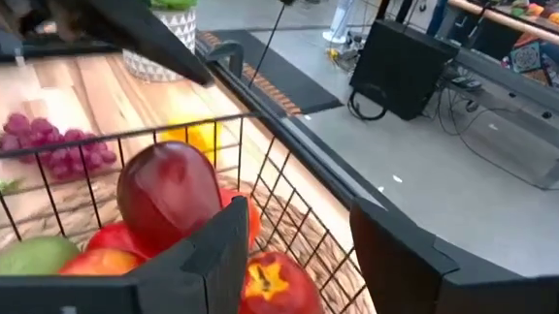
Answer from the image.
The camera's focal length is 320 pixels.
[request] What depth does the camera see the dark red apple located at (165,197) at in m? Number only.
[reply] 0.223
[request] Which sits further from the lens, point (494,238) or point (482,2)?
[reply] point (482,2)
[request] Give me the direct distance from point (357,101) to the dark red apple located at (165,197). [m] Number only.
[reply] 2.396
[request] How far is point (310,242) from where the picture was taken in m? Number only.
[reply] 0.375
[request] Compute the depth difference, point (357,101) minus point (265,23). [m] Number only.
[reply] -0.900
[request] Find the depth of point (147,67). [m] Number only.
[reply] 0.558
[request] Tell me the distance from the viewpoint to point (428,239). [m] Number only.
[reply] 0.073
